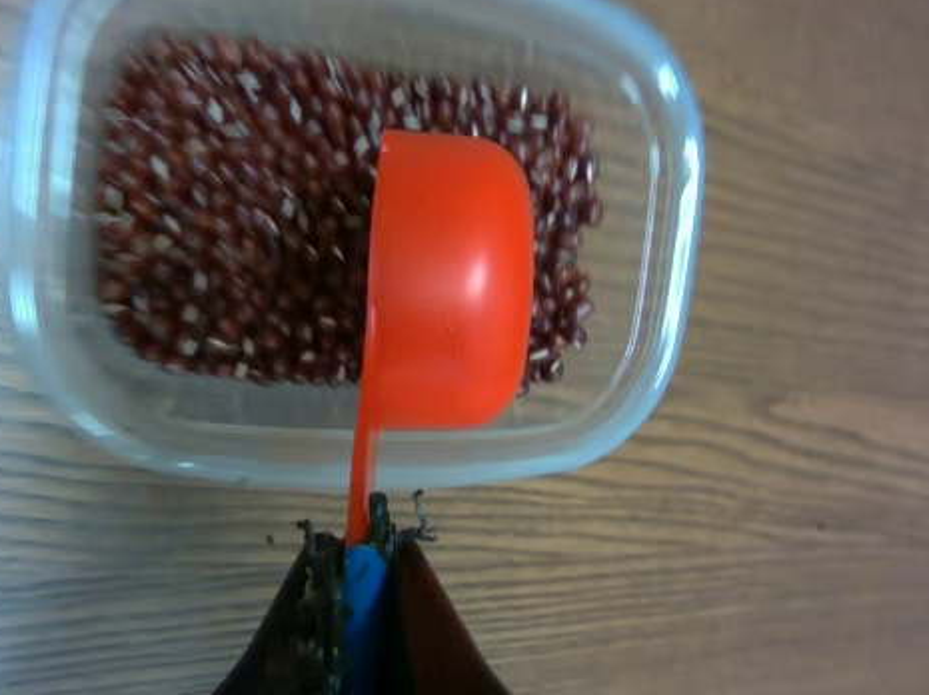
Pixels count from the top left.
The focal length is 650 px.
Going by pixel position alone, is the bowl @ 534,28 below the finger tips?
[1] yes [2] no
2
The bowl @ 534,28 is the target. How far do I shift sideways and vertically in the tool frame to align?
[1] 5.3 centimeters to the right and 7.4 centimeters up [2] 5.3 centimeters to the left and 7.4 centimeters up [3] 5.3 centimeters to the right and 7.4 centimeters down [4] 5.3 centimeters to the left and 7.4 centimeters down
1
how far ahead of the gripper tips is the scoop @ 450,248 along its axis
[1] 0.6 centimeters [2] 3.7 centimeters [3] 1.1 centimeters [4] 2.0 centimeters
2
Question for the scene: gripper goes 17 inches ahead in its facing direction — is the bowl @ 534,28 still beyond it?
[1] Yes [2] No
2
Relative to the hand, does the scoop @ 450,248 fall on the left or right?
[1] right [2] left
1
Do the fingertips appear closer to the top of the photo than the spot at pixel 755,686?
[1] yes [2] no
1
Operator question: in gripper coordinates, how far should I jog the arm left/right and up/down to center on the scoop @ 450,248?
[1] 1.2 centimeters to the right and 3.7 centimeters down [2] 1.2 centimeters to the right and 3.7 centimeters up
2
